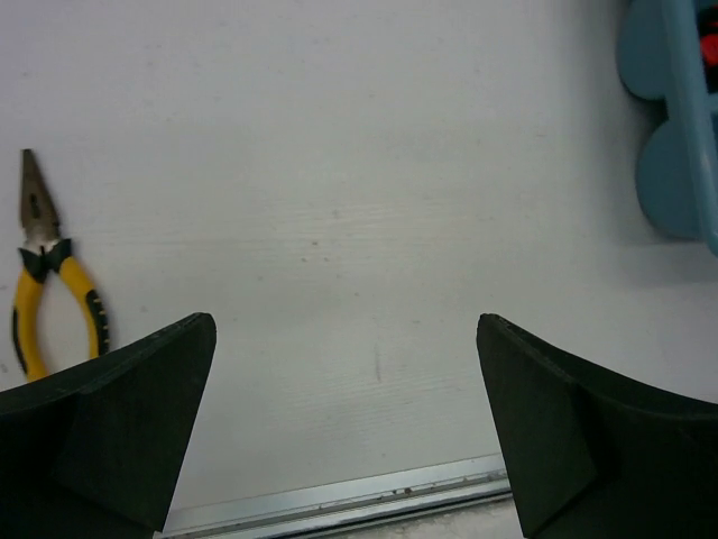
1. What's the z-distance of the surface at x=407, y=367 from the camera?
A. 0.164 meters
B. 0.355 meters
B
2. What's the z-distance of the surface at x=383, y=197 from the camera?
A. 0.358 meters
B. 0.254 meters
A
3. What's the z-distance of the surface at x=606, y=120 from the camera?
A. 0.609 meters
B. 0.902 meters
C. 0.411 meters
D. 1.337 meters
C
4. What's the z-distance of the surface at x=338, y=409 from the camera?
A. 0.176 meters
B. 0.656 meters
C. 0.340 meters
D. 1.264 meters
C
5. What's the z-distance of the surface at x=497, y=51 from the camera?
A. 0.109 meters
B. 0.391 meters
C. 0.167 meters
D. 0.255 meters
B
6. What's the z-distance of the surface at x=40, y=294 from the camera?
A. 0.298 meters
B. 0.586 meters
A
